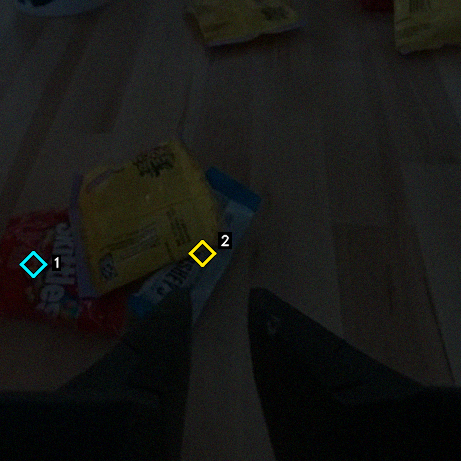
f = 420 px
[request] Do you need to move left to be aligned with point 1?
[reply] Yes.
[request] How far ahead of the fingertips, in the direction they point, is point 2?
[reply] About 82 mm.
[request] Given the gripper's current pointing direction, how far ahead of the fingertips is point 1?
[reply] About 90 mm.
